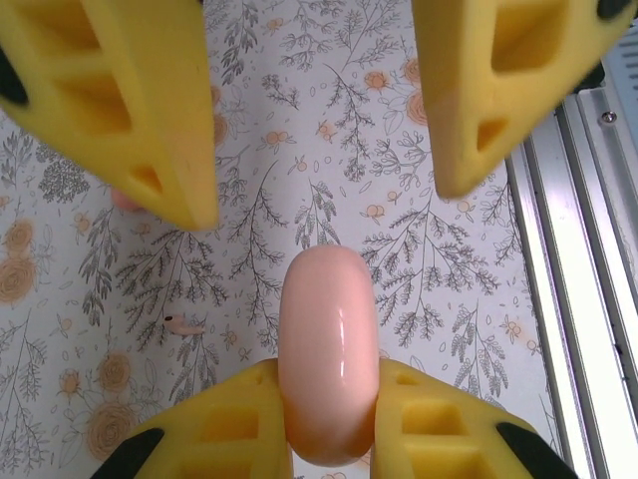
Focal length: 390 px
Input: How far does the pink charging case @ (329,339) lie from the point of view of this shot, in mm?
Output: 71 millimeters.
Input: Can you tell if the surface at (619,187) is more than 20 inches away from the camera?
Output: Nope.
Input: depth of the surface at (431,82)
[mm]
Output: 83 millimeters.
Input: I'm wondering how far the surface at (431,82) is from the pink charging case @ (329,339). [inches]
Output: 2.3 inches.
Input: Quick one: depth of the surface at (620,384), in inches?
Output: 9.5 inches.
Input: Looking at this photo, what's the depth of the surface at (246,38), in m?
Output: 0.397 meters.
